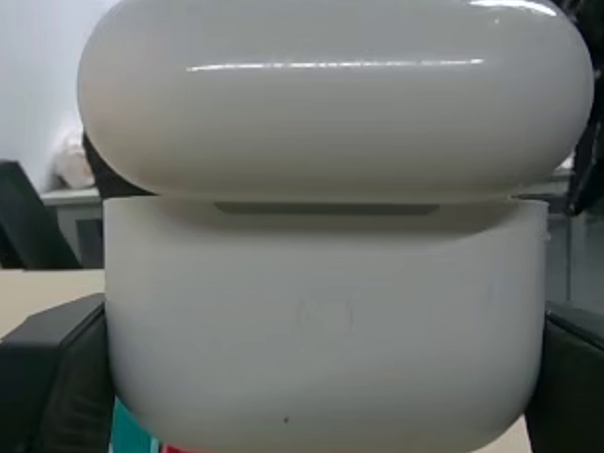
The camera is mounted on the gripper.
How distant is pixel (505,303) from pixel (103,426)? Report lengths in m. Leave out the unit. 0.047
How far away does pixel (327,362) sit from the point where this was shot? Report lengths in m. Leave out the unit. 0.083
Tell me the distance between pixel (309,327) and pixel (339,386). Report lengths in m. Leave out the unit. 0.007
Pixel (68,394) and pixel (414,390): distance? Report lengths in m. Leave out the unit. 0.036
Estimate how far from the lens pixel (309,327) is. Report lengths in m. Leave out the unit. 0.083
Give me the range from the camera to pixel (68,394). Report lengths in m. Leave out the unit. 0.076
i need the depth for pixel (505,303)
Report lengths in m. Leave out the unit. 0.084
